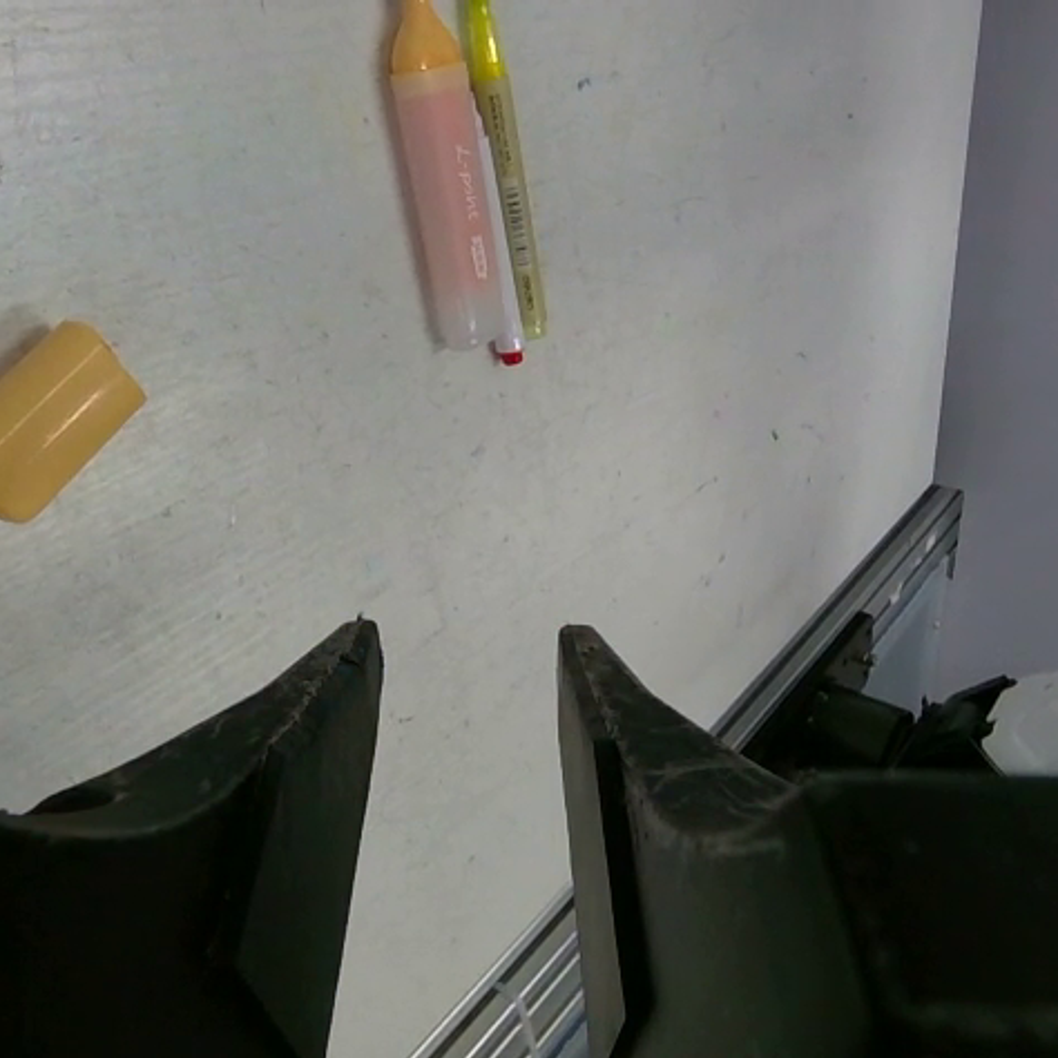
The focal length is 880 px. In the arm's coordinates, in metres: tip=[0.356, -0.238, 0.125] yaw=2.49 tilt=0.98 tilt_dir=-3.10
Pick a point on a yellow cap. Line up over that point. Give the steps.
Yellow cap: at (427, 45)
Where the gripper would land: (146, 520)
Error right in the image ≈ 0.085 m
Error up in the image ≈ 0.115 m
Image right, in the arm's axes = (cos(yaw), sin(yaw)) = (cos(2.49), sin(2.49)) = (-0.795, 0.606)
Image up, in the arm's axes = (-sin(yaw), cos(yaw)) = (-0.606, -0.795)
Move = error right × image right + error up × image up = 0.085 × (-0.795, 0.606) + 0.115 × (-0.606, -0.795) = (-0.137, -0.040) m
Goal = tip + move = (0.356, -0.238) + (-0.137, -0.040) = (0.219, -0.278) m
Length of the move = √((-0.137)² + (-0.040)²) = 0.143 m
Lined up before the move (within 0.02 m)? 0.143 ≥ 0.02, so no
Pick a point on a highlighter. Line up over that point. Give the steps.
Highlighter: at (436, 117)
Where the gripper would land: (146, 520)
Error right in the image ≈ 0.087 m
Error up in the image ≈ 0.098 m
Image right, in the arm's axes = (cos(yaw), sin(yaw)) = (cos(2.49), sin(2.49)) = (-0.795, 0.606)
Image up, in the arm's axes = (-sin(yaw), cos(yaw)) = (-0.606, -0.795)
Move = error right × image right + error up × image up = 0.087 × (-0.795, 0.606) + 0.098 × (-0.606, -0.795) = (-0.129, -0.025) m
Goal = tip + move = (0.356, -0.238) + (-0.129, -0.025) = (0.227, -0.263) m
Length of the move = √((-0.129)² + (-0.025)²) = 0.131 m
Lined up before the move (within 0.02 m)? 0.131 ≥ 0.02, so no
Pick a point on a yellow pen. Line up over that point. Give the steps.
Yellow pen: at (485, 56)
Where the gripper would land: (146, 520)
Error right in the image ≈ 0.112 m
Error up in the image ≈ 0.117 m
Image right, in the arm's axes = (cos(yaw), sin(yaw)) = (cos(2.49), sin(2.49)) = (-0.795, 0.606)
Image up, in the arm's axes = (-sin(yaw), cos(yaw)) = (-0.606, -0.795)
Move = error right × image right + error up × image up = 0.112 × (-0.795, 0.606) + 0.117 × (-0.606, -0.795) = (-0.160, -0.025) m
Goal = tip + move = (0.356, -0.238) + (-0.160, -0.025) = (0.196, -0.263) m
Length of the move = √((-0.160)² + (-0.025)²) = 0.162 m
Lined up before the move (within 0.02 m)? 0.162 ≥ 0.02, so no
